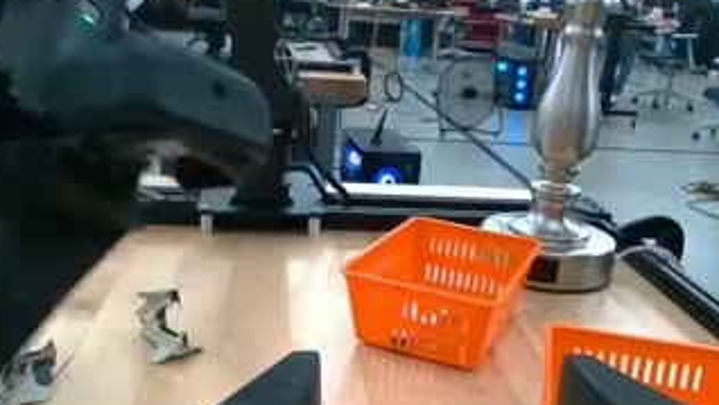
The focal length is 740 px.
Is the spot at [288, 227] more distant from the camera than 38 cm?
yes
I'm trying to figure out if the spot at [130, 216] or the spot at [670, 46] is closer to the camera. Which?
the spot at [130, 216]
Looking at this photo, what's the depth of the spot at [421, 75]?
412 cm
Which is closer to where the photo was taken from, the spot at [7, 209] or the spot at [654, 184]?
the spot at [7, 209]
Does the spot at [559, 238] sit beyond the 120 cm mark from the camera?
no
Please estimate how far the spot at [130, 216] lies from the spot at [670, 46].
473 cm
